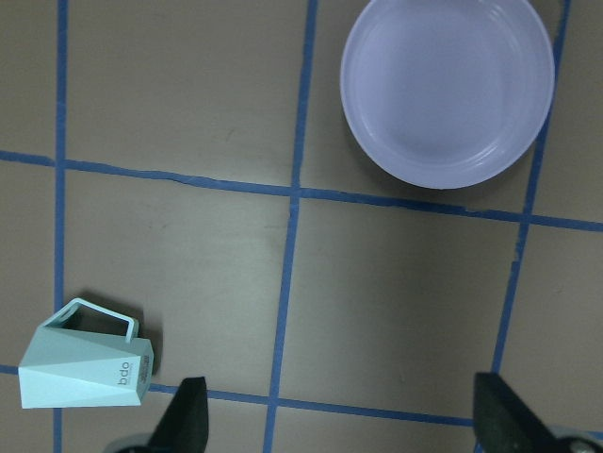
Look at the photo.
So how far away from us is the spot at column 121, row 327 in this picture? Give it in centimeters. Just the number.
48.1
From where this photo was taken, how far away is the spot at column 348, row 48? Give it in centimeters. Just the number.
40.2
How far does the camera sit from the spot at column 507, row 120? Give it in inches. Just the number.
17.0
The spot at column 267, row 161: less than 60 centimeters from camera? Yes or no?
Yes.
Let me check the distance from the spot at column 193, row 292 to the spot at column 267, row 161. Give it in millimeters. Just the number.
162
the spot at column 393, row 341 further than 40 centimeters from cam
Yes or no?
Yes.
